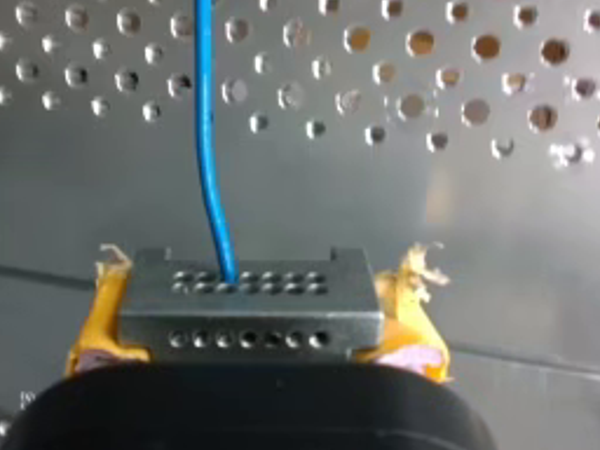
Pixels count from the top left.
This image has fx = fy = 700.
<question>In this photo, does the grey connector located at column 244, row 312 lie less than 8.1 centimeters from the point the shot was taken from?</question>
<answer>nope</answer>
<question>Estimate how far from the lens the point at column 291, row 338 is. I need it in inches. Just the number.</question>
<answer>5</answer>
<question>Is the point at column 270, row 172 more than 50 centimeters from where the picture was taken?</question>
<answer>nope</answer>
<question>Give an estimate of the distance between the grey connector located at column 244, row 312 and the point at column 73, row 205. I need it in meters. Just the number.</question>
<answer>0.17</answer>
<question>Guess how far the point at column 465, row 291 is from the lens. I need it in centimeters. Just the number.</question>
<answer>24</answer>
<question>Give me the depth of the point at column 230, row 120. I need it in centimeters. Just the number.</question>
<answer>25</answer>
